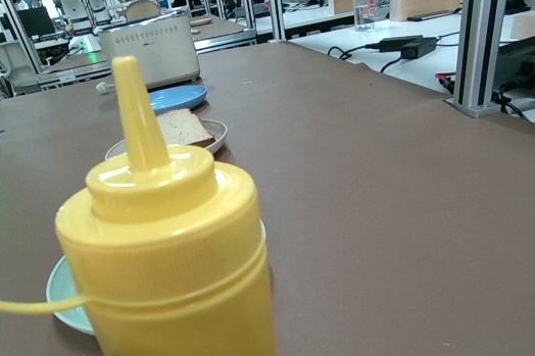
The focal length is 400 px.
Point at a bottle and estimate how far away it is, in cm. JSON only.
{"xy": [159, 237], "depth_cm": 9.9}
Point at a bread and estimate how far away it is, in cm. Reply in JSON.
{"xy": [180, 125], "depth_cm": 67.2}
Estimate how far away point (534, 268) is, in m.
0.298
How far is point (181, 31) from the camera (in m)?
1.080
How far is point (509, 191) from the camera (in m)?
0.393
